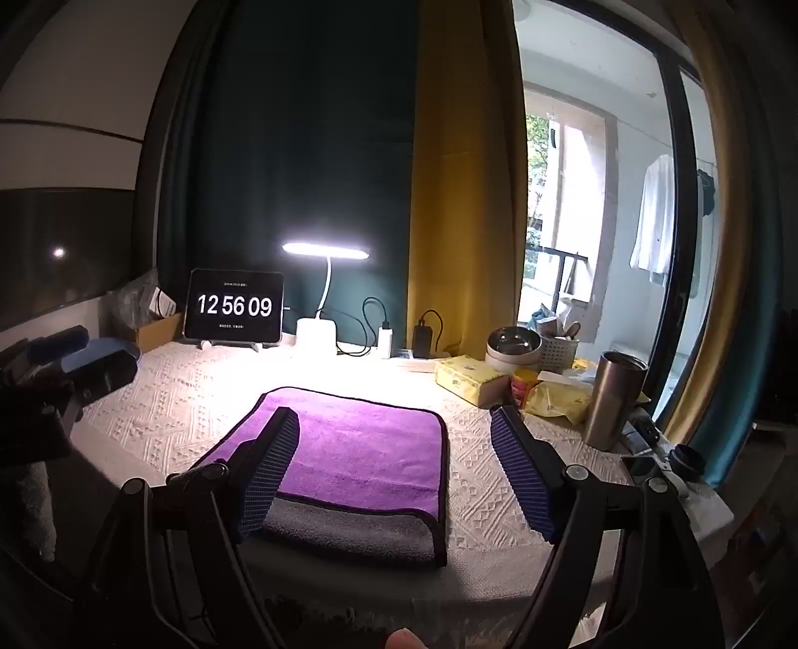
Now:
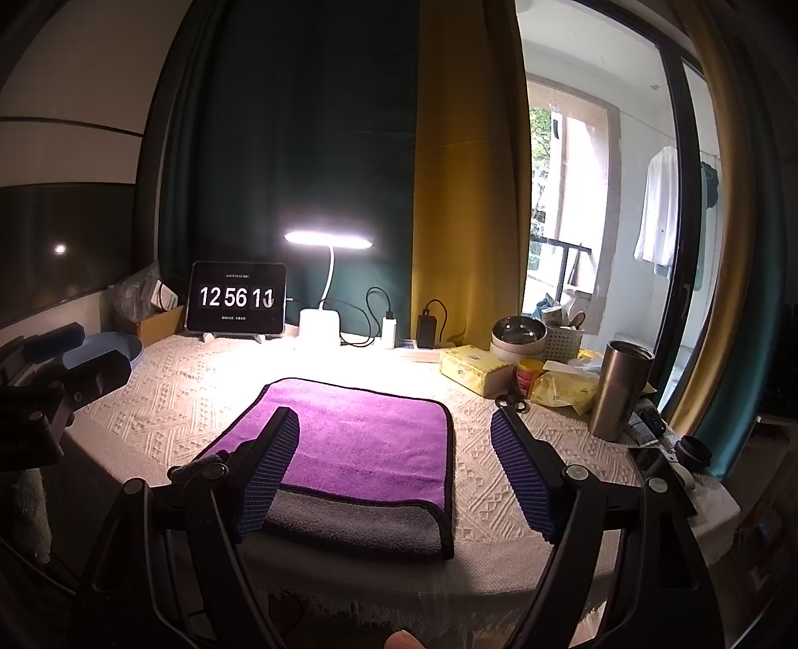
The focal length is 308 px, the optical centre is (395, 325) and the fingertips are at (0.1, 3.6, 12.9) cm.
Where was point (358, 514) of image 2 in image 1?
[353, 523]
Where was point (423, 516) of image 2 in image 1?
[417, 524]
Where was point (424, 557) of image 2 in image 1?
[417, 565]
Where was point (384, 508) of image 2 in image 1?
[379, 517]
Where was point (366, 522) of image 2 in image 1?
[362, 530]
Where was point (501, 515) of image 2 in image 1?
[494, 524]
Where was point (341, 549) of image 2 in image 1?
[337, 556]
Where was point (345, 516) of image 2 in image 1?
[341, 524]
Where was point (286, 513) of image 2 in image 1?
[282, 520]
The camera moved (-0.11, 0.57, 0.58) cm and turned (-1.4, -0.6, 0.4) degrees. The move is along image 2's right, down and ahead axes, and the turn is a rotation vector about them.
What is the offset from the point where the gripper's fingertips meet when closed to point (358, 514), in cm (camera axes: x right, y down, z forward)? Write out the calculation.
Match in image 1: (353, 523)
Lens distortion: too large to triangulate
Depth by eye ~ 26.0 cm
Right of the camera ~ -3.6 cm
Down from the camera ~ 18.7 cm
Offset = (right, down, depth) - fingertips = (-3.6, 18.7, 26.0) - (0.1, 3.6, 12.9) = (-3.7, 15.1, 13.1) cm
Between the fingers? no
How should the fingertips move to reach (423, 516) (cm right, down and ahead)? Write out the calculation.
Match in image 1: (417, 524)
Lens distortion: too large to triangulate
Depth by eye ~ 25.7 cm
Right of the camera ~ 2.8 cm
Down from the camera ~ 18.6 cm
Offset = (right, down, depth) - fingertips = (2.8, 18.6, 25.7) - (0.1, 3.6, 12.9) = (2.7, 15.0, 12.8) cm
Between the fingers? no
